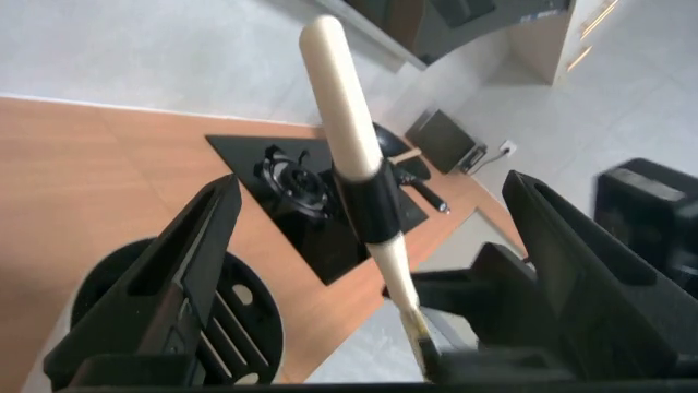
Q: depth from camera for pixel column 677, row 316
Use a full sentence.
A: In this image, the depth of pixel column 677, row 316 is roughly 6.9 cm.
Q: Pixel column 36, row 146 is less than 33 cm from camera, true? (yes/no)
A: no
Q: Estimate the real-world distance between pixel column 677, row 316 and pixel column 630, row 72. Use a full sentence.
A: The distance from pixel column 677, row 316 to pixel column 630, row 72 is 219.6 cm.
Q: In this picture, how far from the camera is pixel column 73, row 197? Use a full sentence.
A: Measured from the camera, pixel column 73, row 197 is 44.5 cm away.
Q: Pixel column 548, row 73 from pixel column 628, row 73, distance? Use a full sentence.
A: Measured in 3D, the distance from pixel column 548, row 73 to pixel column 628, row 73 is 38.0 cm.
Q: Please tell me the depth of pixel column 628, row 73 as seen from the camera. Use a full sentence.
A: The range from the camera to pixel column 628, row 73 is 171.9 cm.
Q: Work out how far pixel column 548, row 73 is from the camera's viewpoint. Use a full sentence.
A: Pixel column 548, row 73 lies at roughly 175.2 cm from the camera.
